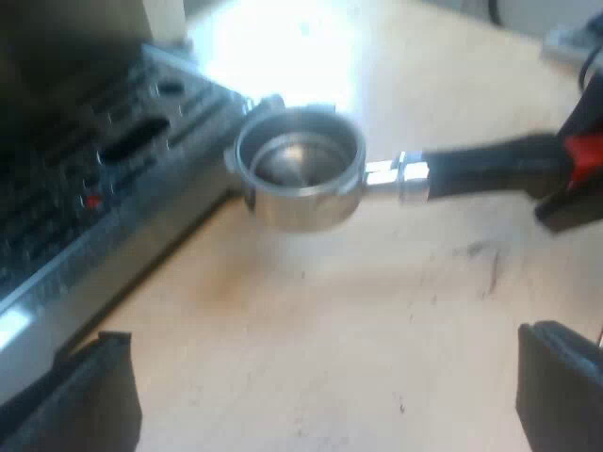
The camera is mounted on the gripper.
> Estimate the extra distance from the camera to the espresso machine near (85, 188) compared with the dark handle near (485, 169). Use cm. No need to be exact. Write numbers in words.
Six centimetres
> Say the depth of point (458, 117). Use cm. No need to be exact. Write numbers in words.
Forty-nine centimetres
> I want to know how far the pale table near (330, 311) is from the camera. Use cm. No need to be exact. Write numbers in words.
Thirty-five centimetres
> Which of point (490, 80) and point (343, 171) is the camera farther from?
Point (490, 80)
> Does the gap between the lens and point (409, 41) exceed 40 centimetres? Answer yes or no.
Yes
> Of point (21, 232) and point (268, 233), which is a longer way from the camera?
Point (268, 233)
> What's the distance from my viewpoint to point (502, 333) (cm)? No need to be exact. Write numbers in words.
Thirty-five centimetres
